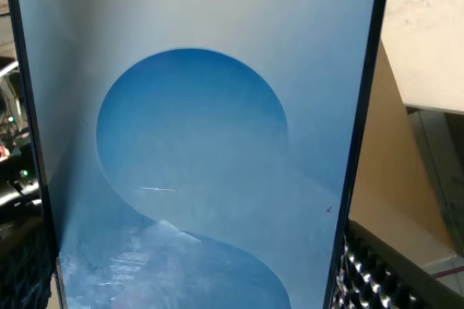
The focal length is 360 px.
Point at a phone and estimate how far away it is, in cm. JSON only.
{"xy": [199, 20], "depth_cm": 7.2}
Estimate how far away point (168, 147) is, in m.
0.08
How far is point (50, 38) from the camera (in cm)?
7.5
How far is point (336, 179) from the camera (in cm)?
8.2
